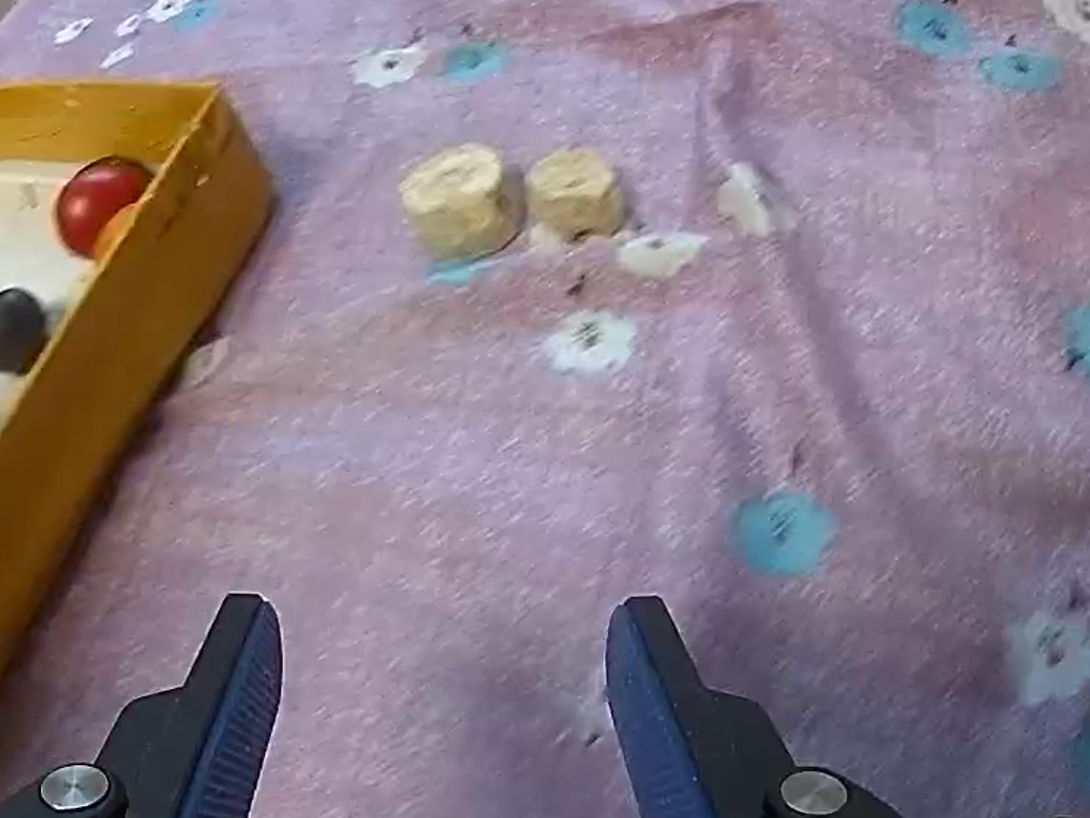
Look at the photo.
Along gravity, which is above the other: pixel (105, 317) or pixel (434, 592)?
pixel (105, 317)

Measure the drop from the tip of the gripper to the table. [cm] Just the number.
3.9

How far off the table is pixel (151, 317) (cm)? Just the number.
1.7

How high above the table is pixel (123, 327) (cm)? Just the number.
2.4

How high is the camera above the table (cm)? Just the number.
15.9

